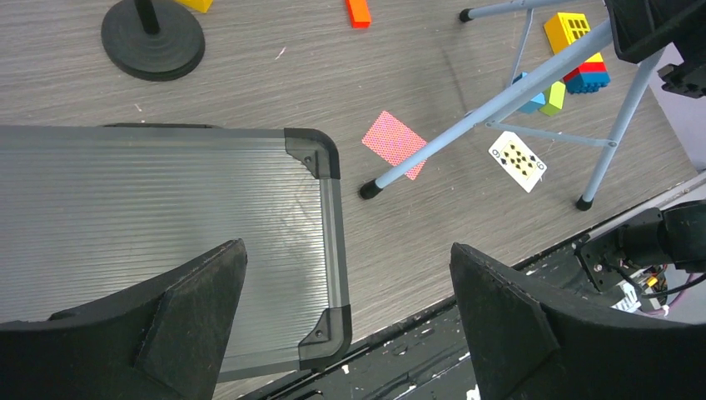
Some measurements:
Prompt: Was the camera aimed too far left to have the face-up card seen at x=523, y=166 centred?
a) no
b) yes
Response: b)

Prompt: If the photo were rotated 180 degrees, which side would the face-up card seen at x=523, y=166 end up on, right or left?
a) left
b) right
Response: a)

